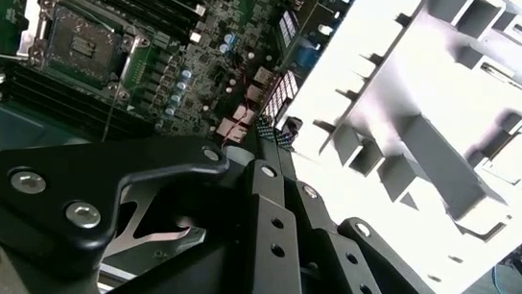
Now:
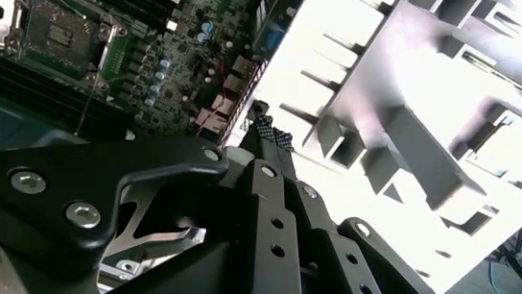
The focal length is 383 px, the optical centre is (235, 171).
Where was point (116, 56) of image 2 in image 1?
[138, 66]
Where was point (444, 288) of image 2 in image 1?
[455, 293]
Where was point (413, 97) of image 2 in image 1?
[428, 106]
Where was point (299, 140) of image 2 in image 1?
[316, 148]
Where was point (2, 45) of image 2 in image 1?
[26, 56]
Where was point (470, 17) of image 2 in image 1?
[490, 30]
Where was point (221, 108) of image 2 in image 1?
[244, 119]
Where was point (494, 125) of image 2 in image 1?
[510, 134]
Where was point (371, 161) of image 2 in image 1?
[387, 169]
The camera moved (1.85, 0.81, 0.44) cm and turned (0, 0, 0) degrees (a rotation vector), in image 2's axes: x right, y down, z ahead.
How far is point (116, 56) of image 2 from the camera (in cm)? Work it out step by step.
Same point in image 1: (138, 66)
Lens distortion: small
With the camera's turn undone = (138, 66) rotated by (0, 0, 0) degrees = (138, 66)
Shift in x = 138 - 116 = 22 px
Pixels from centre = 138 - 235 = -97 px
Depth = (focal length * move right - pixels from centre * move ahead) / shift = (383 * 1.85 - (-97) * 0.44) / 22 = (708.55 - (-42.68)) / 22 = 751.23 / 22 = 34.1 cm
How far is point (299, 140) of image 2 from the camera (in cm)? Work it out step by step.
Same point in image 1: (316, 148)
Lens distortion: small
With the camera's turn undone = (316, 148) rotated by (0, 0, 0) degrees = (316, 148)
Shift in x = 316 - 299 = 17 px
Pixels from centre = 316 - 235 = 81 px
Depth = (focal length * move right - pixels from centre * move ahead) / shift = (383 * 1.85 - 81 * 0.44) / 17 = (708.55 - 35.64) / 17 = 672.91 / 17 = 39.6 cm
